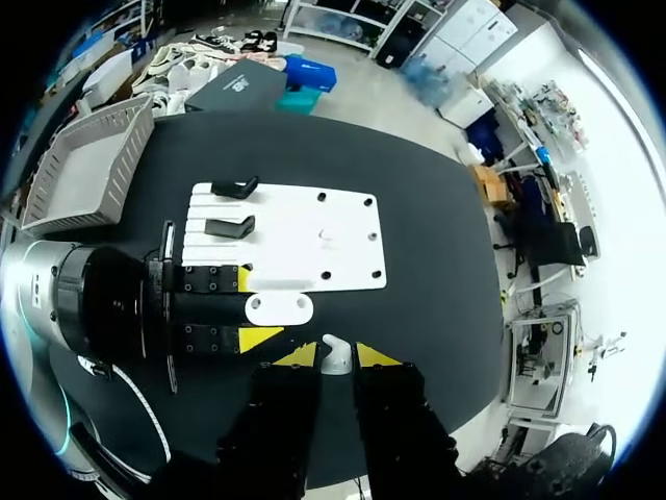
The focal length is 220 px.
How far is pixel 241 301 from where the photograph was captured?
0.874 ft

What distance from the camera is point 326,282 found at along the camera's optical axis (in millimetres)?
306

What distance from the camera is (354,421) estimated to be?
0.279m

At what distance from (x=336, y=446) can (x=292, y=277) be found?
28.1cm

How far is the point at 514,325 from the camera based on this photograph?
159.2 cm

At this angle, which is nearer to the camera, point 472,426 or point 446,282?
point 446,282

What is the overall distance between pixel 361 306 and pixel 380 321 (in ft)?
0.131

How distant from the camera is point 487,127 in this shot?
189.1 cm

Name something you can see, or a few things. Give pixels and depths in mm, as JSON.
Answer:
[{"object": "black table", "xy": [437, 260], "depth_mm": 398}, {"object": "open white earbud case", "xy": [285, 305], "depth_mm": 154}]

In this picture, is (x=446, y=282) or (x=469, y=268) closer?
(x=446, y=282)

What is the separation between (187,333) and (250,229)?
15.5cm

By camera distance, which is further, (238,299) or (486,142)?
(486,142)

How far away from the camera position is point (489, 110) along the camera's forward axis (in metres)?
1.936

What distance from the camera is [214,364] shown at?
234 mm

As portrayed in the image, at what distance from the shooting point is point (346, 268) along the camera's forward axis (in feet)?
1.050

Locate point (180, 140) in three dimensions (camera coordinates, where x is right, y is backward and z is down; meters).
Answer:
(-0.282, -0.274, -0.218)

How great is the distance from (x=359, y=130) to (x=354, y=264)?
0.296m

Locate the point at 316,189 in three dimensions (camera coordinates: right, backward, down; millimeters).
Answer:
(-33, -331, -114)
